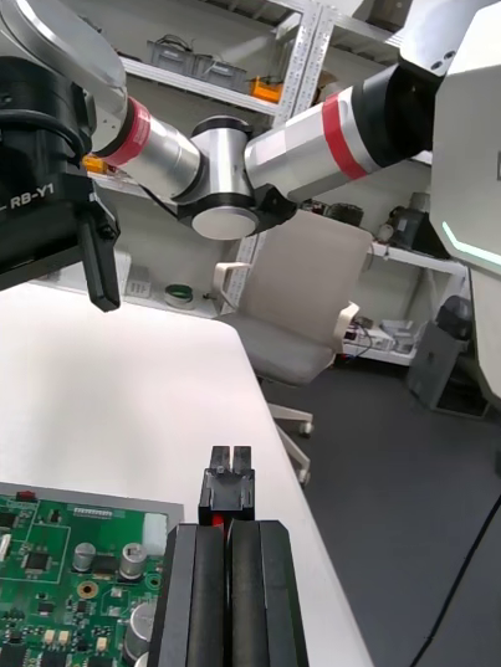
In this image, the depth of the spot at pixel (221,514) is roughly 0.11 meters.
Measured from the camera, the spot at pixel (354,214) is 3.23 meters away.
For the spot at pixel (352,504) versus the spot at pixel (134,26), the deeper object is the spot at pixel (134,26).
